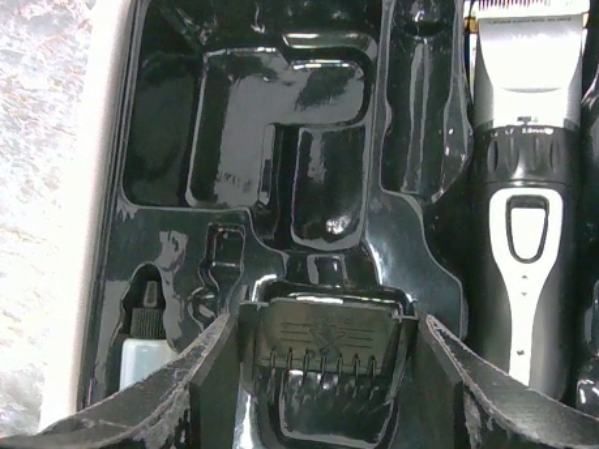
What depth would a depth sensor at the camera report for the black comb guard @ (329, 373) (cm)? Return JSON. -> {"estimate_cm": 15.2}
Which is closer to the camera if you compare the small bottle @ (141, 363) and the silver-headed clipper @ (529, 204)? Return JSON. -> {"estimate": "silver-headed clipper"}
How much more distant than the spot at (500, 89) is the black tray @ (248, 112) (cm)? Return JSON. -> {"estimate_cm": 6.8}
Depth to the spot at (518, 208), please. I need it in cm. Return JSON. -> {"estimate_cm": 17.1}
Does the spot at (152, 20) fall at a range of less than 49 cm from the camera? Return JSON. -> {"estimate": true}
Tell me the distance between the camera and the spot at (487, 8). I need it in cm. Return JSON. -> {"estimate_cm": 19.4}
The spot at (283, 15) and the spot at (581, 52): which of them is farther from the lens? Return JSON. -> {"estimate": "spot at (283, 15)"}
How far does the spot at (556, 281) lie from the point of view of this shot (cm)? Return JSON. -> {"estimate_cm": 16.4}
